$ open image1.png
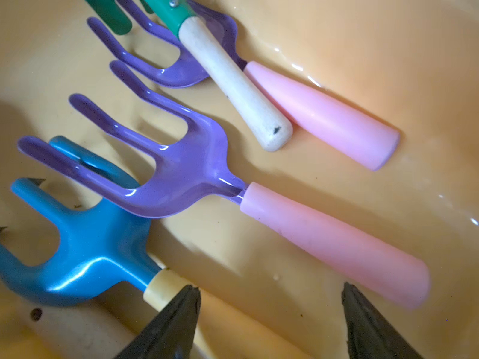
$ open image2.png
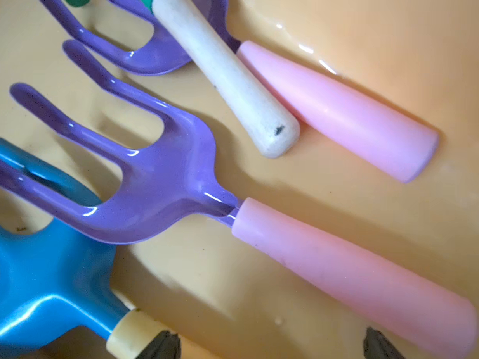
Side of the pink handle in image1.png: right.
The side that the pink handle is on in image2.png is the right.
